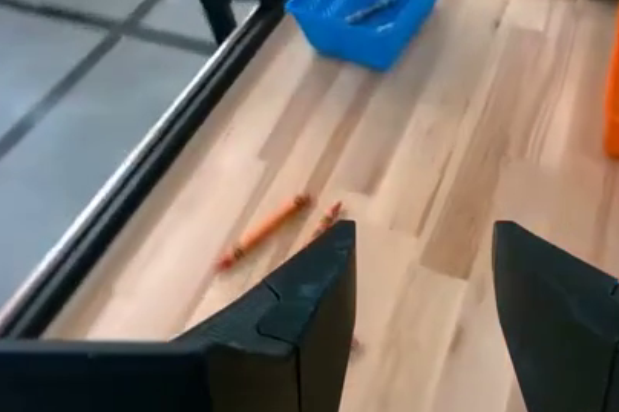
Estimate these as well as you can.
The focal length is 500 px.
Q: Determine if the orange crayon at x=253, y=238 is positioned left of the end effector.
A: Yes
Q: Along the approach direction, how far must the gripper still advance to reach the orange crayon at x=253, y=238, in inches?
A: 9.5 inches ahead.
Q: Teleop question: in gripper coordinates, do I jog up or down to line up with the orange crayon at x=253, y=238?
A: You'd move down.
